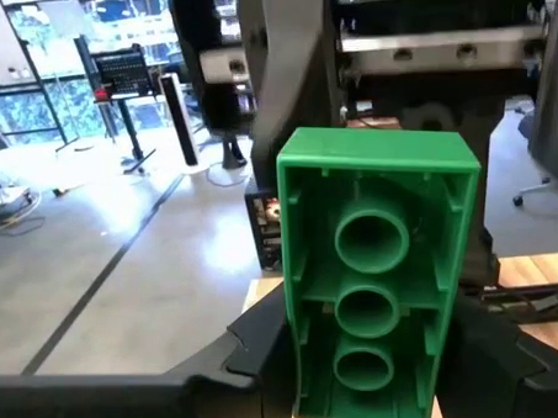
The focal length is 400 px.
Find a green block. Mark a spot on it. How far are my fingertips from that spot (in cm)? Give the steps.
Where the fingertips would meet: pixel (361, 295), depth ≈ 11.0 cm
Green block: pixel (375, 258), depth ≈ 7.4 cm
Ahead = object depth − fingertip depth = 7.4 − 11.0 = -3.6 cm
Right of the fingertips ≈ -0.1 cm
Down from the fingertips ≈ -1.3 cm
Distance = √(ahead² + right² + down²) = √((-3.6)² + (-0.1)² + (-1.3)²) = 3.8 cm
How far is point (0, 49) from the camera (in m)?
3.705
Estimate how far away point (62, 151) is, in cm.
437.2
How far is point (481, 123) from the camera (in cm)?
16.3
